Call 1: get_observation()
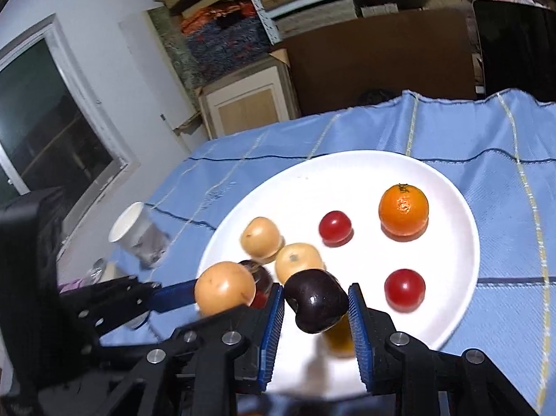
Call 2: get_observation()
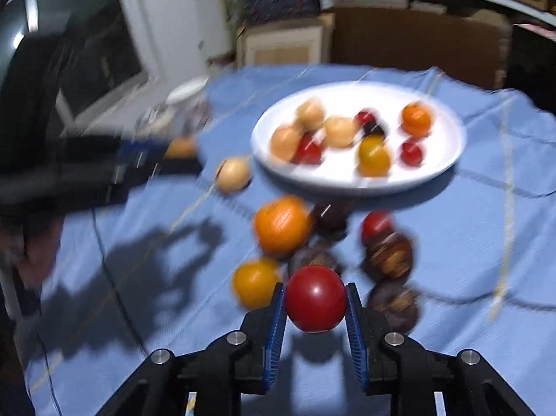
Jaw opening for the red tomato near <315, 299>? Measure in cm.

2.9

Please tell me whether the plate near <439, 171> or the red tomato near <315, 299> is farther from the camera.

plate

